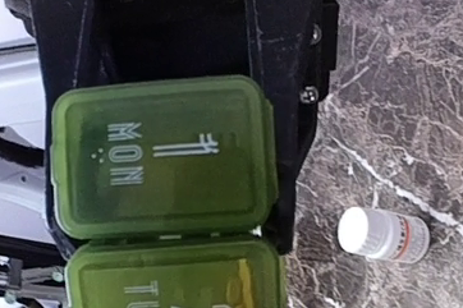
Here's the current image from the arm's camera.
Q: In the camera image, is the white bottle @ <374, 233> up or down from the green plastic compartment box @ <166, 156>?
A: Down
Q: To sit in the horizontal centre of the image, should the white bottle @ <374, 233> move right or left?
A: Left
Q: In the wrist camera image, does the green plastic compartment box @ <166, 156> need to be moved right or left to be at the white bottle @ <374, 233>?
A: Right
